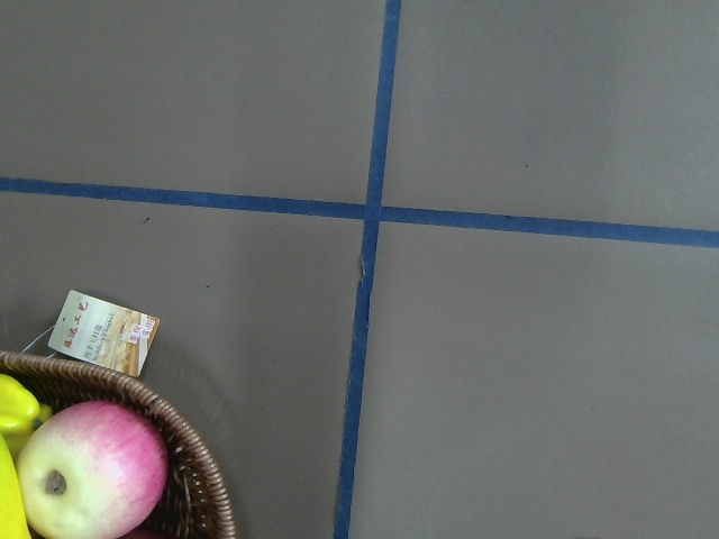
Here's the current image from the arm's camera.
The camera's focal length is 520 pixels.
Between the surface at [80, 469] and the pink apple located at [90, 465], the distance is 0.6 centimeters.
The distance from the camera to the pink apple located at [90, 465] comes out to 28.3 centimeters.
The surface at [570, 305] lies at roughly 32.8 centimeters from the camera.
The surface at [464, 224] lies at a distance from the surface at [618, 116] of about 11.6 centimeters.
The z-distance from the camera to the surface at [464, 224] is 33.8 centimeters.
Judging by eye, the surface at [618, 116] is 32.6 centimeters from the camera.
Out of the surface at [9, 272] and the surface at [633, 491], closest to the camera is the surface at [633, 491].
Of the pair the surface at [80, 469] and the surface at [212, 111], the one farther out is the surface at [212, 111].
